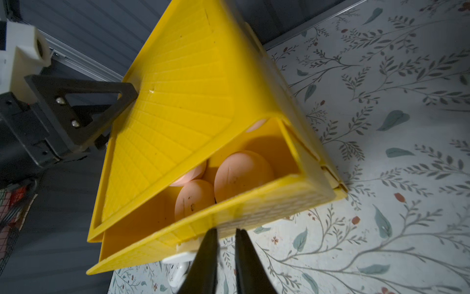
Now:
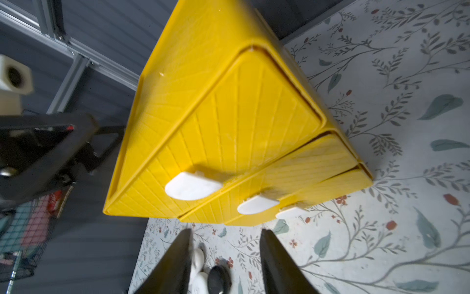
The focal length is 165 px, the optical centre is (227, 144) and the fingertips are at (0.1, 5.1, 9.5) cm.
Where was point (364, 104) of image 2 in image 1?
[335, 113]
